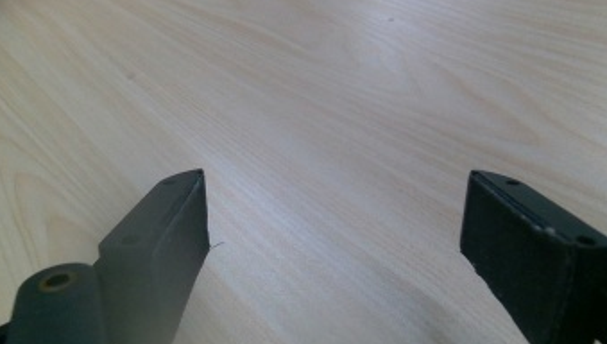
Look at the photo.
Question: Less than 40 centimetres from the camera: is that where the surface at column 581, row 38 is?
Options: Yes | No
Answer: Yes

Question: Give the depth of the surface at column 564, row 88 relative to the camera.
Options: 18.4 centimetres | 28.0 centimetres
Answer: 18.4 centimetres

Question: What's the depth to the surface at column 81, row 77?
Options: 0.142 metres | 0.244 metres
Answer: 0.244 metres

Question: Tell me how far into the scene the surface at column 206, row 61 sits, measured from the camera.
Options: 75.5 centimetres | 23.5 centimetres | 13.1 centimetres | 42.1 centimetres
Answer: 23.5 centimetres

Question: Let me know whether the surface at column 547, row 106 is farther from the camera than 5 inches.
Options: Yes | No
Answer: Yes

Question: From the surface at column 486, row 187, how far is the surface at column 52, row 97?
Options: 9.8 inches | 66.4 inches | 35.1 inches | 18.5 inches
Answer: 9.8 inches

